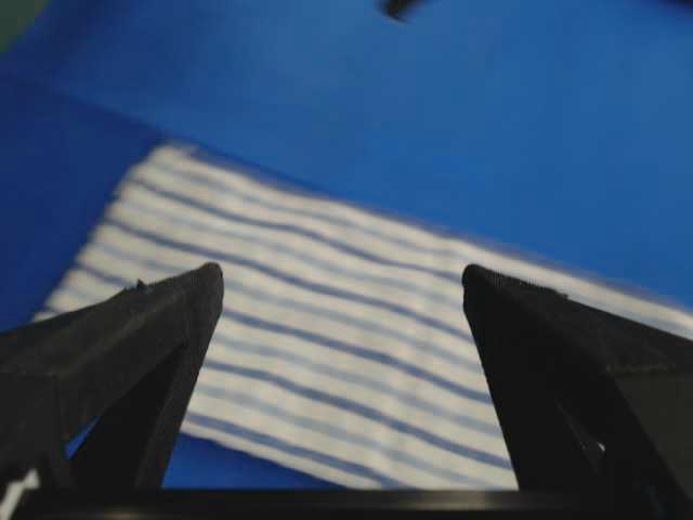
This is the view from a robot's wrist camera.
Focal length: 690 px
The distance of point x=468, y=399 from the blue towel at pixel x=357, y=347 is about 5.4 cm.
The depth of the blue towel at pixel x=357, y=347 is 31.5 cm.
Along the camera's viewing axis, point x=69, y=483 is 9.5 cm out.
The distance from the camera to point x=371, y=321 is 32.2 cm.
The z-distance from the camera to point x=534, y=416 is 13.1 cm.
